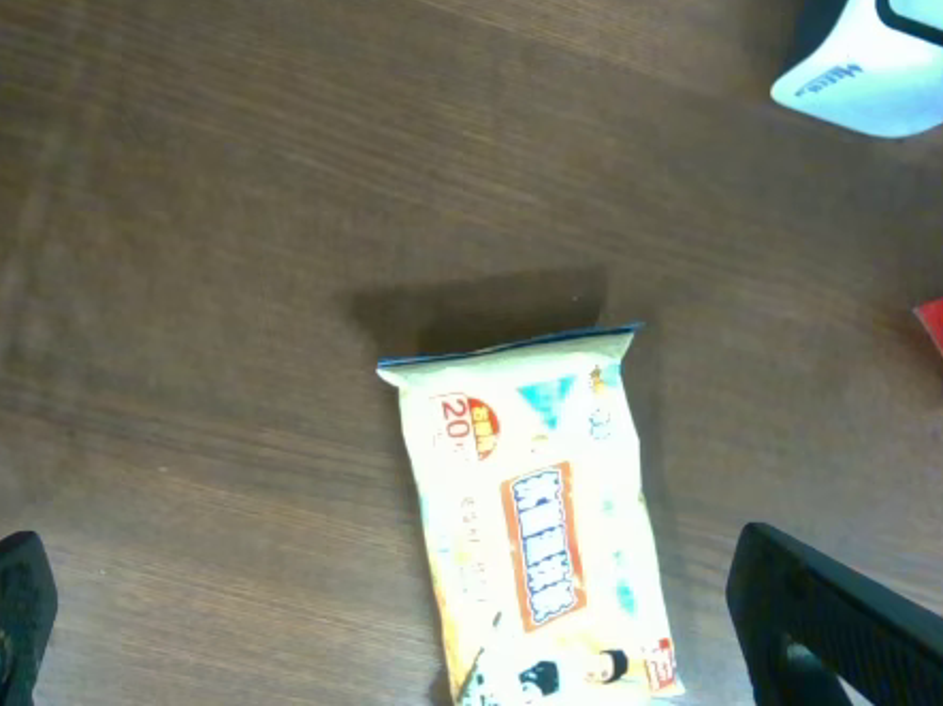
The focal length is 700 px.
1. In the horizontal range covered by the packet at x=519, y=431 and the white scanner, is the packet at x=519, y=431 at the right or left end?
Left
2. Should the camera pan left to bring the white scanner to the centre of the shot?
No
